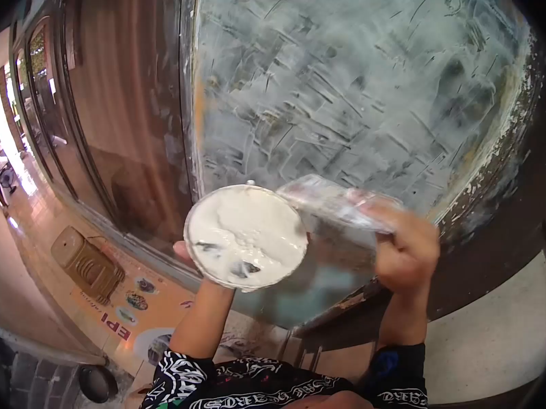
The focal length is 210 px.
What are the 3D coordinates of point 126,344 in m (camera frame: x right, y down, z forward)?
(-1.063, 1.032, 0.998)

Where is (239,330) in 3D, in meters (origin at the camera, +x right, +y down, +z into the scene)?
(-0.239, 0.919, 1.322)

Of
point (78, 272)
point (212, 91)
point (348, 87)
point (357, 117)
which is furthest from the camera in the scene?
point (78, 272)

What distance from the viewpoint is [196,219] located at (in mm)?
259

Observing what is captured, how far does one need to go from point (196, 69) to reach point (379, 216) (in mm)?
383

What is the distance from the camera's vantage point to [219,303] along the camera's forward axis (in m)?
0.311

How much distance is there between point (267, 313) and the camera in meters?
1.225

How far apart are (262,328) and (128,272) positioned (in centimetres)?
121.8

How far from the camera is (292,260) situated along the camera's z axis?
24.8 cm

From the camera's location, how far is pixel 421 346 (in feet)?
0.848

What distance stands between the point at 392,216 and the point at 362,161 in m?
0.230

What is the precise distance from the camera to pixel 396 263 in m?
0.174

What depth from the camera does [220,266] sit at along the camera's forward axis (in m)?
0.232

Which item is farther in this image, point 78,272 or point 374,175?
point 78,272

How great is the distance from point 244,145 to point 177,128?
0.182m

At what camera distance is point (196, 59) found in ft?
0.983

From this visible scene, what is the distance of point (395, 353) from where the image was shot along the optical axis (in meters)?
0.255

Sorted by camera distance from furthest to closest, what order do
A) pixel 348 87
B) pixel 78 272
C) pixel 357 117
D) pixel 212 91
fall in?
pixel 78 272 → pixel 212 91 → pixel 357 117 → pixel 348 87

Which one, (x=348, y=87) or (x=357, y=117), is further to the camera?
(x=357, y=117)

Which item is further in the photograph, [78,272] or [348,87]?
[78,272]

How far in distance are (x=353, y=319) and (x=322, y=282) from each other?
0.722 metres

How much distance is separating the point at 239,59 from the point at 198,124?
6.89 inches

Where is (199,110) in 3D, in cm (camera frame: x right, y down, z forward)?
(-15.0, -19.4, 38.2)
